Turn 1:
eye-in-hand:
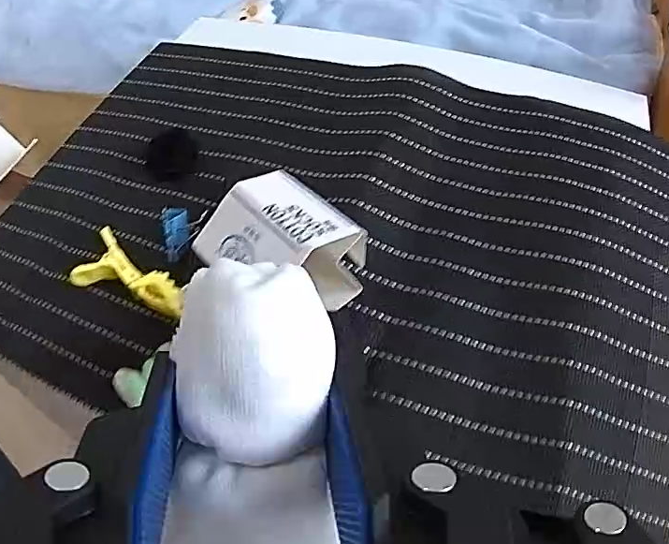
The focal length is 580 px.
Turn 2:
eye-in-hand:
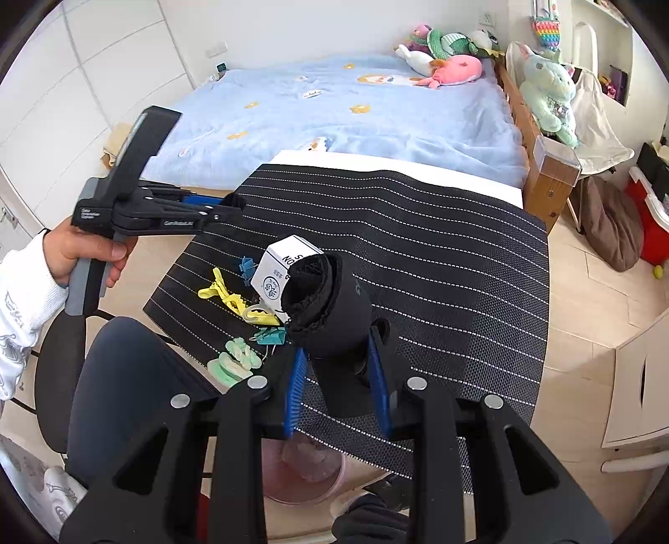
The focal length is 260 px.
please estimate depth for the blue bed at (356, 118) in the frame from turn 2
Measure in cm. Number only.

60.2

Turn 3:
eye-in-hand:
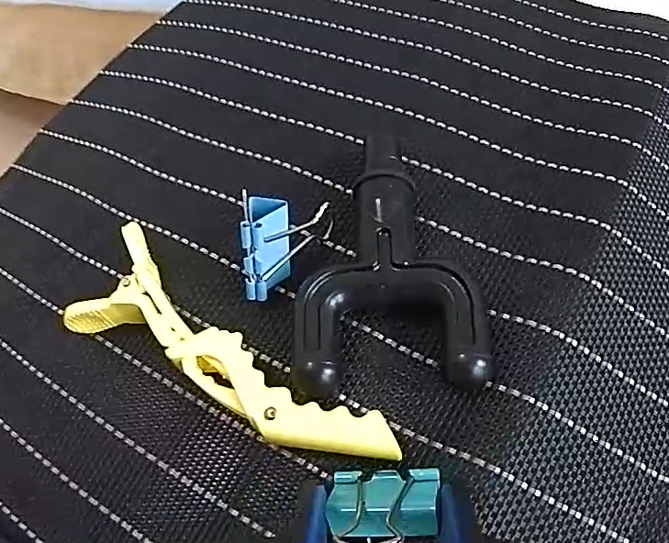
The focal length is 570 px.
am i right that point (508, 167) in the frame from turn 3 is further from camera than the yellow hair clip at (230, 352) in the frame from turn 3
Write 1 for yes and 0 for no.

1

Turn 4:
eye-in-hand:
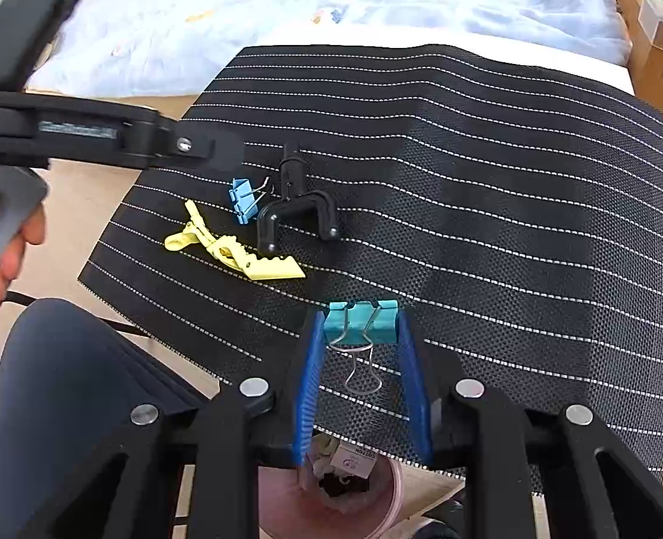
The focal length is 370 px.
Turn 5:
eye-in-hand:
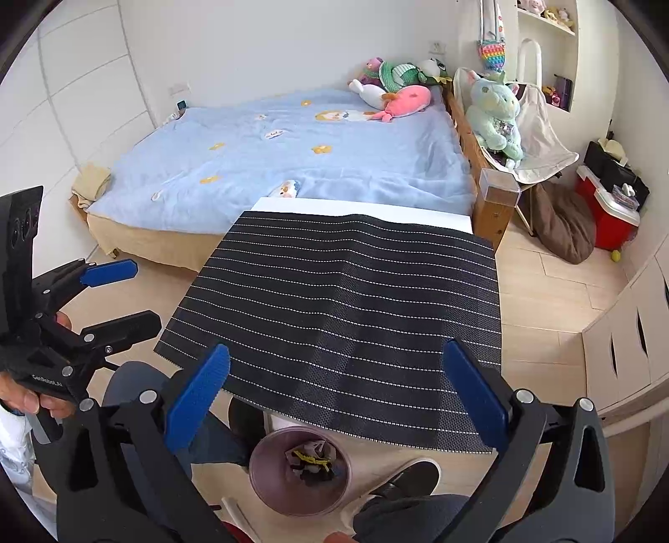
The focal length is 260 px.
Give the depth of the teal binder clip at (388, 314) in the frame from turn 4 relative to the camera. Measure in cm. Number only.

12.7

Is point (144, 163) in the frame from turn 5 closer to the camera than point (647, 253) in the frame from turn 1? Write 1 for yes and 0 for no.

0

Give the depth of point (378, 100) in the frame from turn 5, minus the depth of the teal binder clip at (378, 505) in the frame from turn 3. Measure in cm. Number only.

85.8

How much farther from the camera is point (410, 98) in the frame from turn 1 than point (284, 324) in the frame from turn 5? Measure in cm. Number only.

7.7

